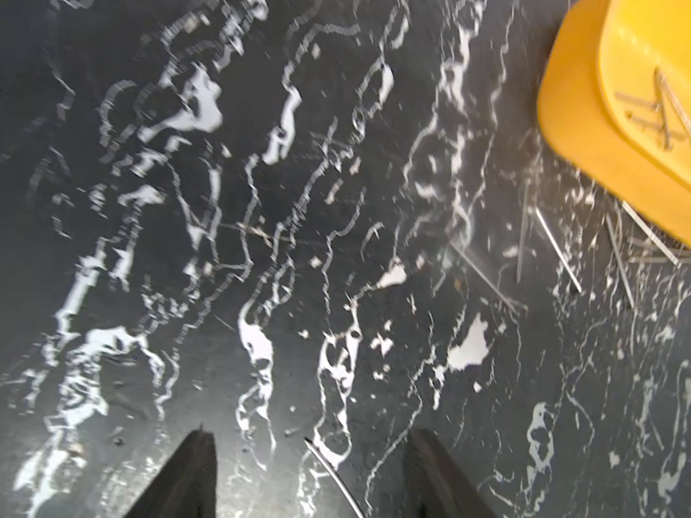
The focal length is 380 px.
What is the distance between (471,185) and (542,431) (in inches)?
6.78

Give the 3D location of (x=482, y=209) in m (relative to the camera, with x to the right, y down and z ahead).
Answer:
(0.099, -0.035, 0.289)

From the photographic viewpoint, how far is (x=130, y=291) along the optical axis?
0.664 feet

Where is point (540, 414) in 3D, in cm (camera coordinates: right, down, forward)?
(13.8, 10.3, 29.3)

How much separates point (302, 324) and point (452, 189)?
0.462ft

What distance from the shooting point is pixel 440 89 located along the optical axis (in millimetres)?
284

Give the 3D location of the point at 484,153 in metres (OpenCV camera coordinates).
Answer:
(0.103, -0.075, 0.293)

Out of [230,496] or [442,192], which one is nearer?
[230,496]

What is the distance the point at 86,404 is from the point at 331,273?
0.489ft

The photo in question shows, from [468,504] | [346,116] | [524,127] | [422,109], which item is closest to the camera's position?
[468,504]

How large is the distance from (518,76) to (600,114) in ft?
0.255

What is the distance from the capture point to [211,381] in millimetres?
215

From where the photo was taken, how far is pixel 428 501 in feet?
0.298

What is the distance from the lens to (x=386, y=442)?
9.86 inches

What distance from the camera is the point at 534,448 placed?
289 millimetres

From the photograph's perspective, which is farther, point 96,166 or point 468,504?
point 96,166

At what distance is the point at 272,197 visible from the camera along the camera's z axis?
0.234m

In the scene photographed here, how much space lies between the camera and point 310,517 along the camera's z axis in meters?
0.231

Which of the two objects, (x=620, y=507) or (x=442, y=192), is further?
(x=620, y=507)

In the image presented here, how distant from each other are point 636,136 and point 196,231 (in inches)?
11.01

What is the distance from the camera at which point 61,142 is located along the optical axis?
0.634 ft

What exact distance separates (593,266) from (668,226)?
7.1 centimetres

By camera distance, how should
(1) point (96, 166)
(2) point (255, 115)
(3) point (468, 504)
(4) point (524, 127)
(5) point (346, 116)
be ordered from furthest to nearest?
1. (4) point (524, 127)
2. (5) point (346, 116)
3. (2) point (255, 115)
4. (1) point (96, 166)
5. (3) point (468, 504)
